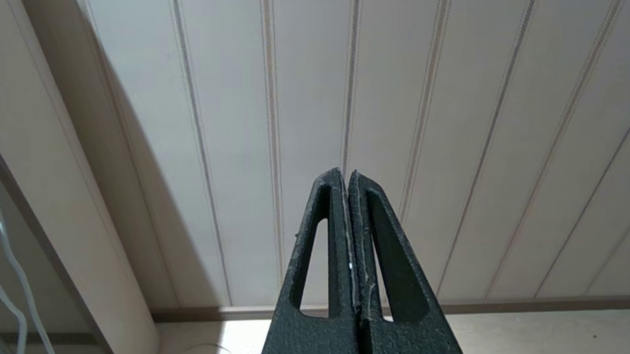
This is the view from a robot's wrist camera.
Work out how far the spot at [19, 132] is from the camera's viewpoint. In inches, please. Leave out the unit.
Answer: 19.1
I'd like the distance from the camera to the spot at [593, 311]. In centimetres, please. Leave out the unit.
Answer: 91.8
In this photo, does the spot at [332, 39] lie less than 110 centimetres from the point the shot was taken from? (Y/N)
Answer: Y.
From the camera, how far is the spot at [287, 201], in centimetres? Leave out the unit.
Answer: 69.9
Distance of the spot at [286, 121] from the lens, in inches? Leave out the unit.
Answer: 23.7
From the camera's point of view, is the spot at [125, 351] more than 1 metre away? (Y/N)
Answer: N.
